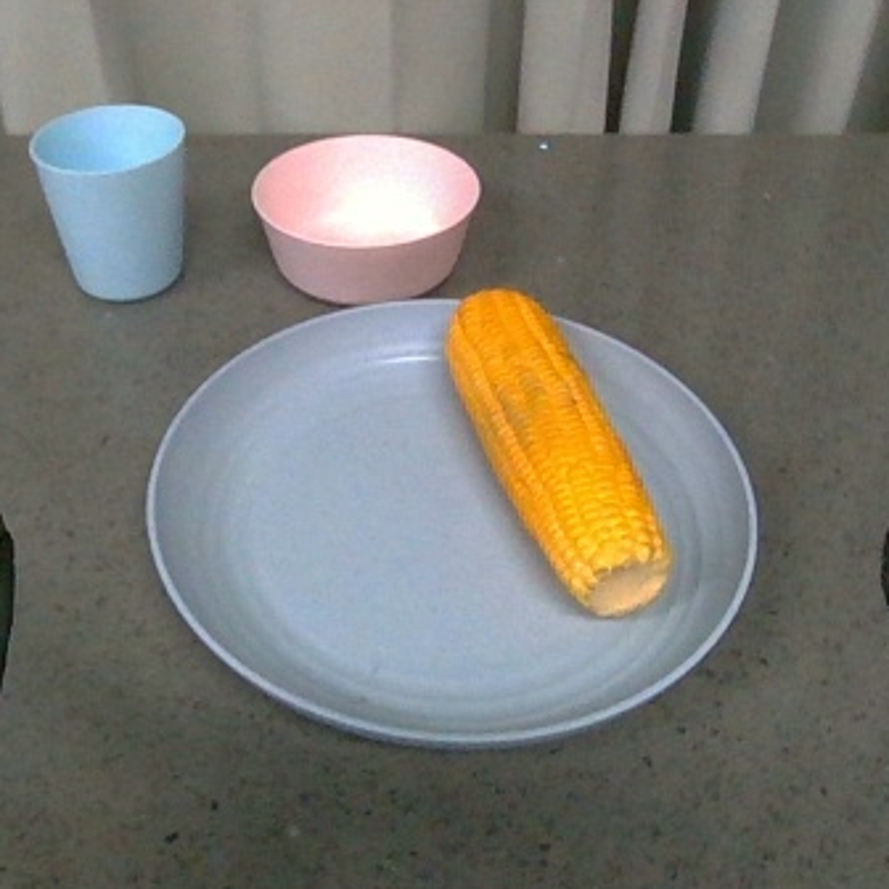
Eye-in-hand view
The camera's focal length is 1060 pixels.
depth from camera for the corn
The distance from the camera to the corn is 38.4 centimetres.
Any idea how wide the corn is?
The corn is roughly 4.8 centimetres across.
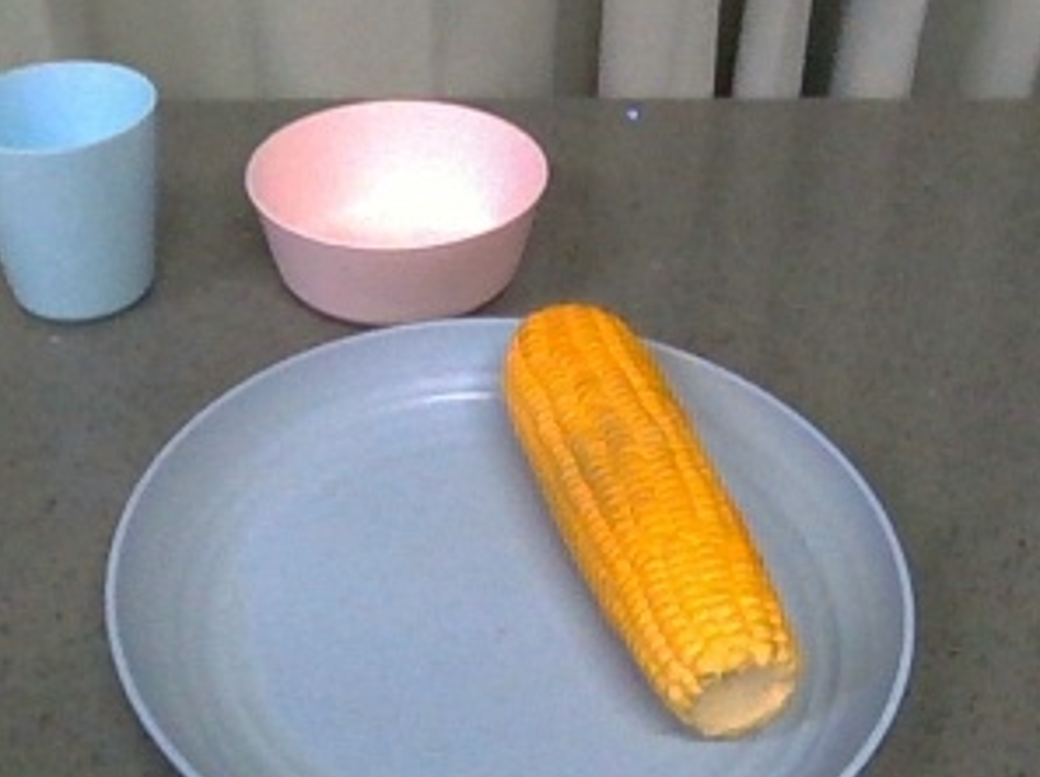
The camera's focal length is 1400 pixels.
depth from camera for the corn
The distance from the camera to the corn is 38.4 centimetres.
